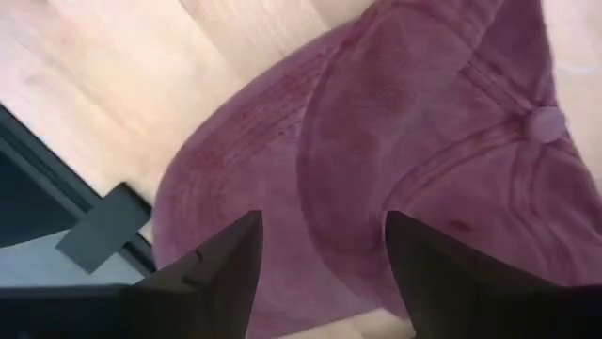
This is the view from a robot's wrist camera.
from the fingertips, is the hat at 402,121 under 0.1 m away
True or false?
true

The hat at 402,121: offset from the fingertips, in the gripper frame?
right: 0.038 m, up: 0.027 m and forward: 0.048 m

